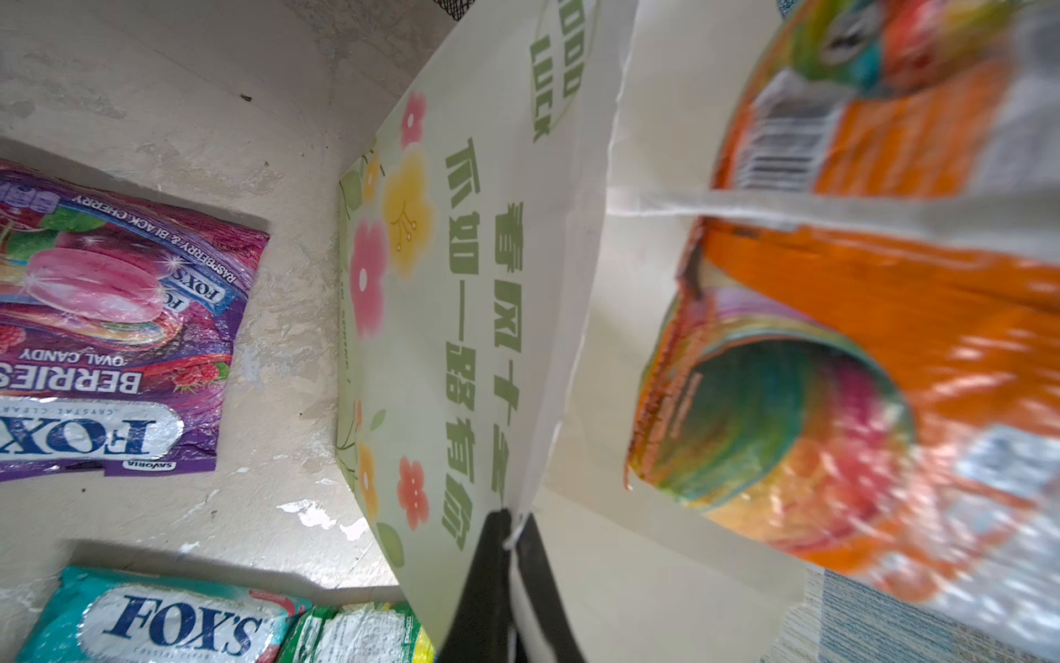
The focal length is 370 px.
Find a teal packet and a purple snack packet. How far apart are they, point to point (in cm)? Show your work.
Teal packet: at (112, 617), depth ~ 20.7 cm
Purple snack packet: at (127, 277), depth ~ 20.3 cm
Difference across the image ~ 17.8 cm
Depth difference = 20.7 - 20.3 = 0.4 cm
Distance = sqrt(difference across the image**2 + depth difference**2) = sqrt(17.8**2 + 0.4**2) = 17.8 cm
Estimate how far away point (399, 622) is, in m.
0.295
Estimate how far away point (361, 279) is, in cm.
20.4
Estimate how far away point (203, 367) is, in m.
0.229
